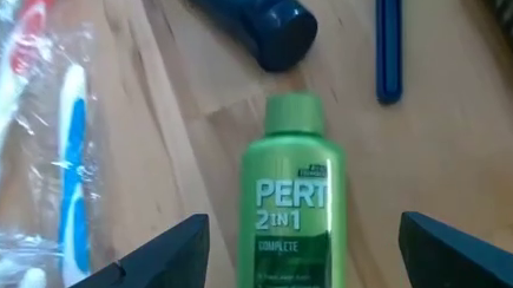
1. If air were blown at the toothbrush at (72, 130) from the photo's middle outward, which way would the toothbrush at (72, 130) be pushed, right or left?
left
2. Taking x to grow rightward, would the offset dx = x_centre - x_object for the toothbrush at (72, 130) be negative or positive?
positive
